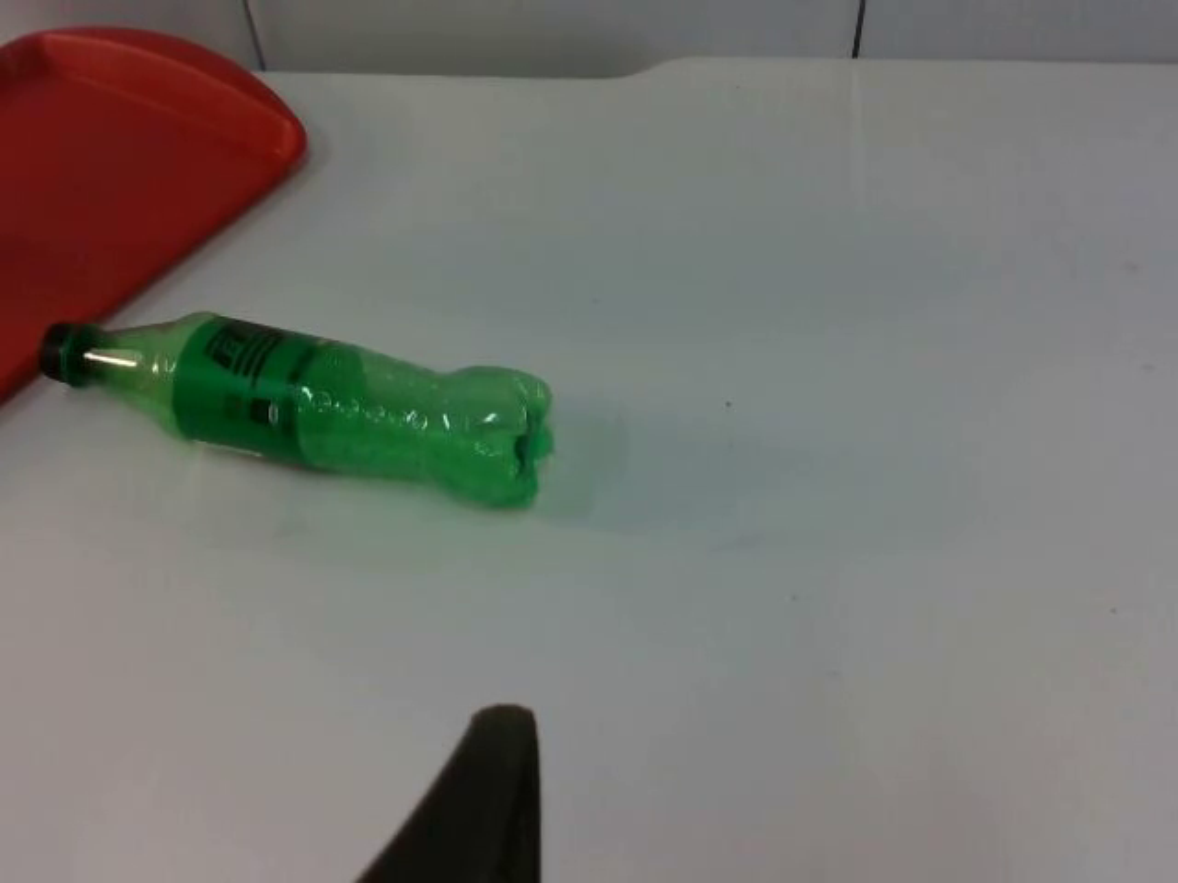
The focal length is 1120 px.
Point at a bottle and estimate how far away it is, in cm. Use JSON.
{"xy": [317, 403], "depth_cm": 46.7}
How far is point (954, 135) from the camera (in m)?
0.663
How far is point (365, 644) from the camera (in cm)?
45.0
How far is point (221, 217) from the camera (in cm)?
62.3
